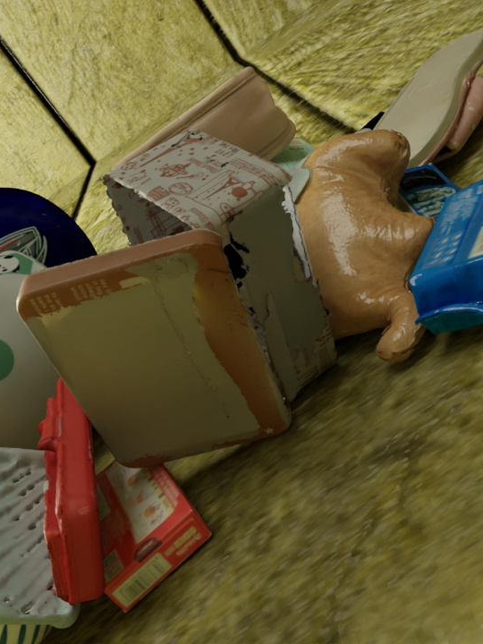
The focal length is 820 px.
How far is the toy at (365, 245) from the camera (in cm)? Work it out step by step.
Opposite edges: (343, 135), (406, 359)
Real span ≈ 17.9 cm
Apparent span = √((406 - 343)² + (359 - 135)²) = 233 px
Depth = focal length · real span / apparent span = 820 · 17.9 / 233 = 63.0 cm
